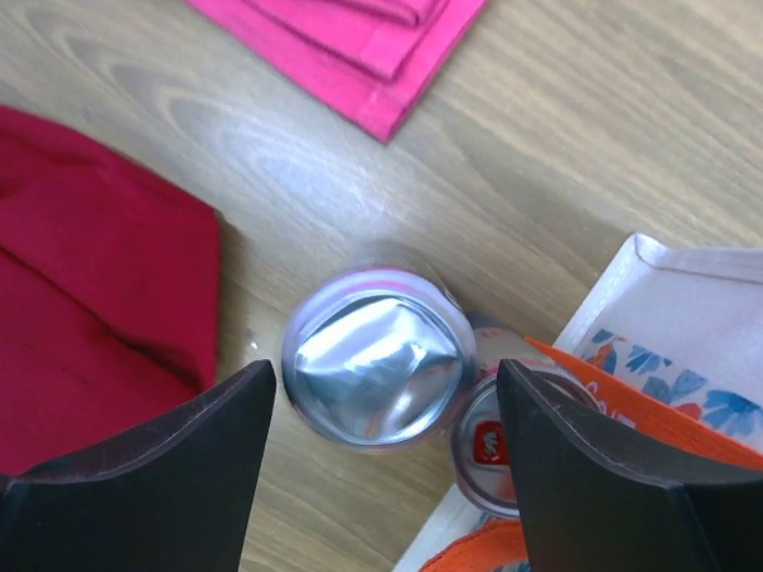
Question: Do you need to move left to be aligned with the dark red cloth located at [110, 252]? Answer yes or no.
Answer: Yes.

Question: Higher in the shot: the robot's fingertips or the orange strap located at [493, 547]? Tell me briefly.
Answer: In the shot, the robot's fingertips appear higher than the orange strap located at [493, 547].

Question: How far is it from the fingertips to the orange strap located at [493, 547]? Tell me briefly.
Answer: Around 75 millimeters, I'd say.

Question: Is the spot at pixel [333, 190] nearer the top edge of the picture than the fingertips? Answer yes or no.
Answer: Yes.

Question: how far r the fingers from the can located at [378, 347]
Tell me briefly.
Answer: 19 millimeters in a straight line.

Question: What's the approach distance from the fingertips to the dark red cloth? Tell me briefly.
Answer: That'd be 108 millimeters.

